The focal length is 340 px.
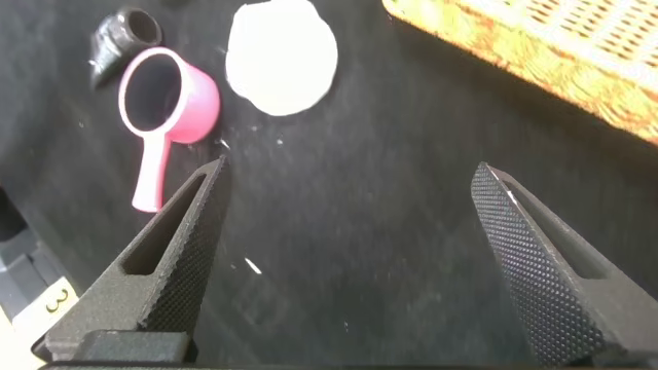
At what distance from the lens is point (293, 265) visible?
31.0 centimetres

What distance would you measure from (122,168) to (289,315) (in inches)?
10.80

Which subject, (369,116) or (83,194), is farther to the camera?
(83,194)

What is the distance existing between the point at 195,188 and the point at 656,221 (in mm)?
278

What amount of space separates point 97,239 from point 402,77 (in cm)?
40.2

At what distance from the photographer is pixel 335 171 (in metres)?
0.30

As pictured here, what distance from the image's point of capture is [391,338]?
271 millimetres

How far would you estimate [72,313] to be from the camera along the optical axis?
6.9cm

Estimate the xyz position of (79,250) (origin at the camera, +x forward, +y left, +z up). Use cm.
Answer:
(41.9, 31.3, -7.8)

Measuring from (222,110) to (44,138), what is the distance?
0.996 ft

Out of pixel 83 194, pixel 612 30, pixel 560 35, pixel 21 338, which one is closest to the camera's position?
pixel 560 35

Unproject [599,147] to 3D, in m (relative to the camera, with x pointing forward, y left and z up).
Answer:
(0.229, -0.190, 0.028)

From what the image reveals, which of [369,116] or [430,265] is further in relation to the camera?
[369,116]

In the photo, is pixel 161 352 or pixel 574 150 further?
pixel 574 150

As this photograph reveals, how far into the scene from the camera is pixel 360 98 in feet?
0.99

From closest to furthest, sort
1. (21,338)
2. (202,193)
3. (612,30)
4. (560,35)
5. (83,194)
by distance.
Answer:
(202,193), (560,35), (612,30), (83,194), (21,338)

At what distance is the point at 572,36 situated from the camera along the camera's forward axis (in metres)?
0.19

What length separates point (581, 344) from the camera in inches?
2.86

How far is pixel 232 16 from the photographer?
0.36m

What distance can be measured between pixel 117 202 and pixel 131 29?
201 mm

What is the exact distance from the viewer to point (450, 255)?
0.853 ft

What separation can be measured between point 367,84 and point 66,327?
27.7 centimetres

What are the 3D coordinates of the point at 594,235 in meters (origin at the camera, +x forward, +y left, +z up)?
(0.226, -0.184, -0.033)
